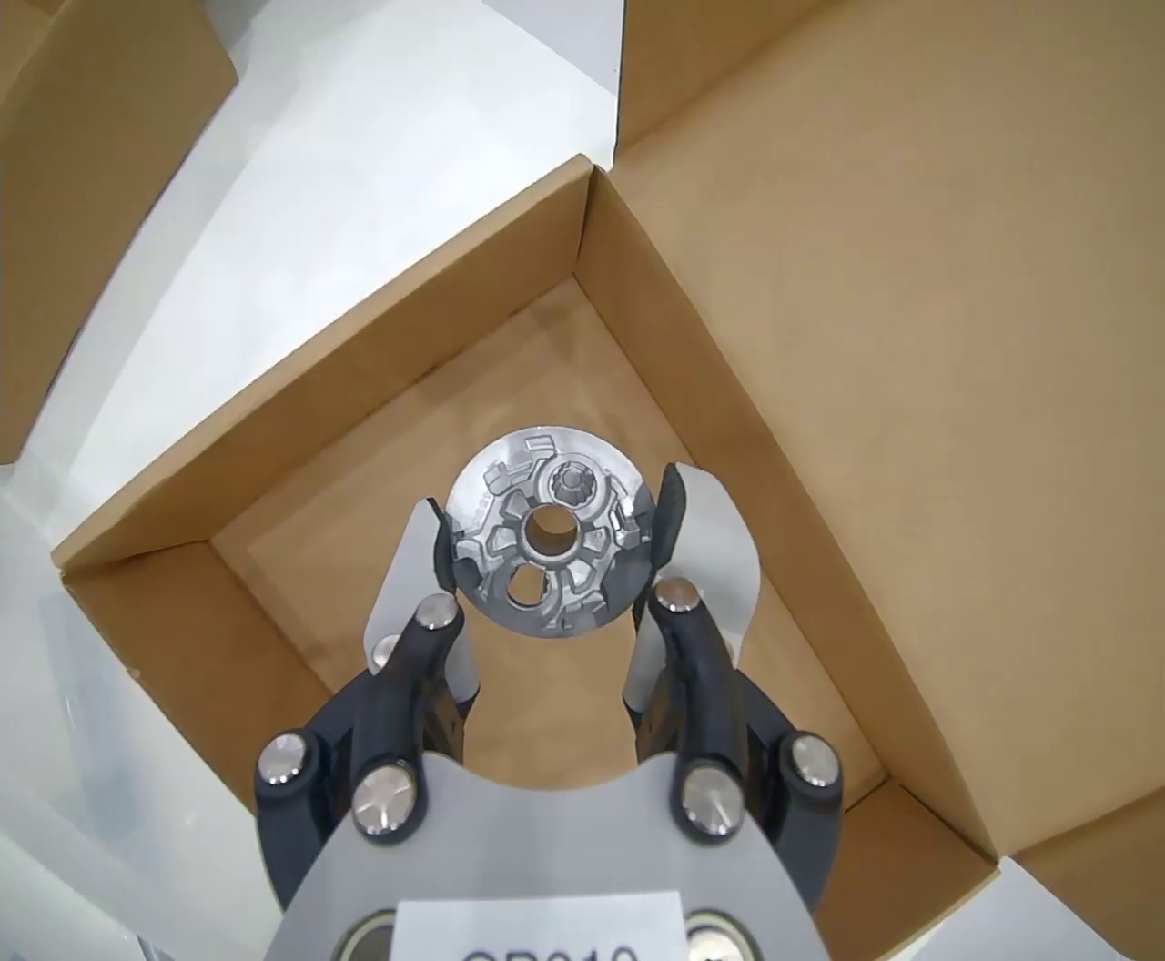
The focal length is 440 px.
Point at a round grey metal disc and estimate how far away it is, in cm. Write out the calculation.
Location: (496, 547)
Opposite edges: (550, 426), (550, 638)
Apparent span = 638 - 426 = 212 px
True span ≈ 5.9 cm
Depth = focal length * true span / apparent span = 440 * 5.9 / 212 = 12.2 cm
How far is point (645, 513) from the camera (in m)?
0.122
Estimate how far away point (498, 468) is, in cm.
12.2
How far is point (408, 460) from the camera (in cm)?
20.2
